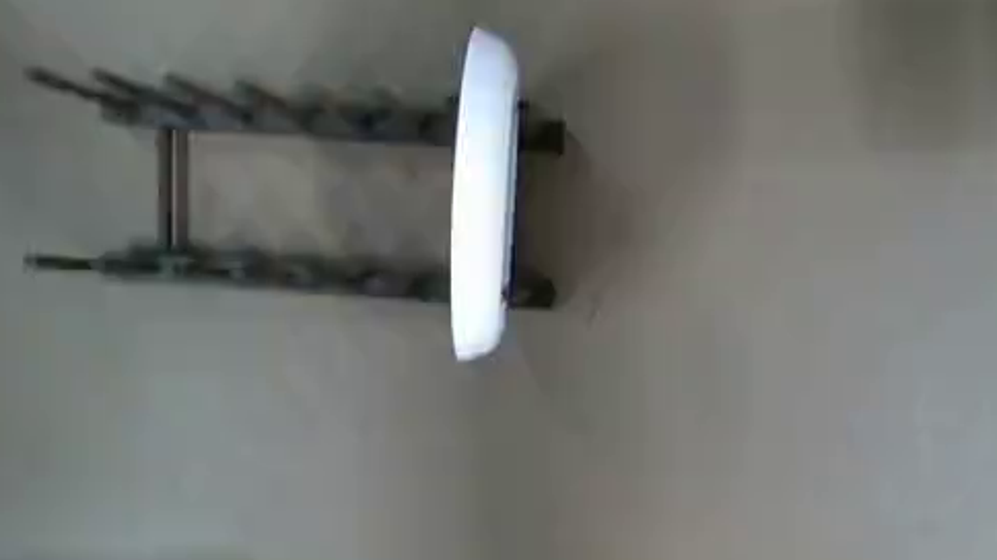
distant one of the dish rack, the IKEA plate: The dish rack
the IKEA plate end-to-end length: 0.163 meters
